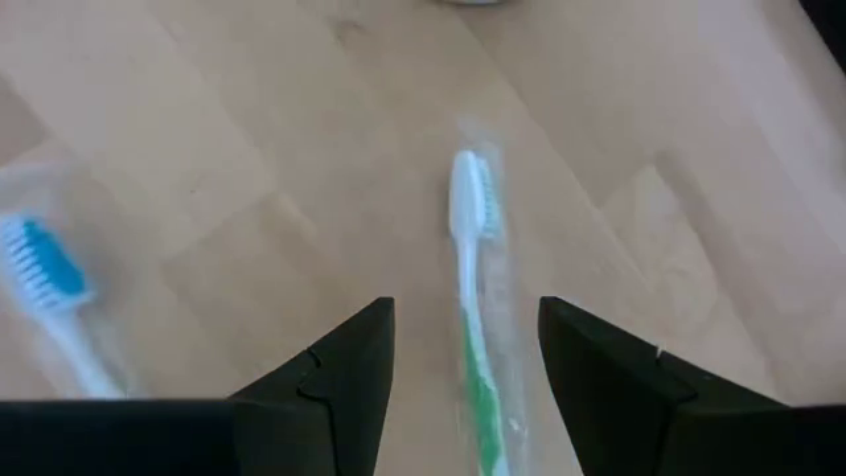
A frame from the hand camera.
In the gripper's forward direction, the gap from the tips to the wrapped green-handled toothbrush @ [472, 286] measures 5 centimetres.
Relative to my fingers, the blue-bristled toothbrush @ [48, 286] is on my left.
